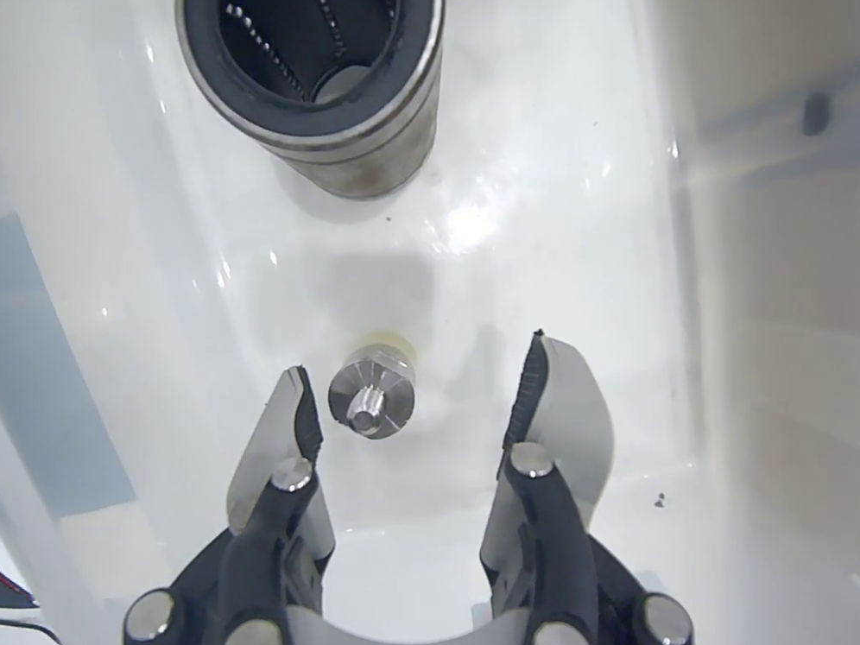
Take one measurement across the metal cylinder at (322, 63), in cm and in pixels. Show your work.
Physical size ≈ 4.8 cm
Edge pixels: (187, 63), (439, 63)
Apparent size = 439 - 187 = 252 px
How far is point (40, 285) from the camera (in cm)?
15.0
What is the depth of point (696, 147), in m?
0.132
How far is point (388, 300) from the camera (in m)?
0.155
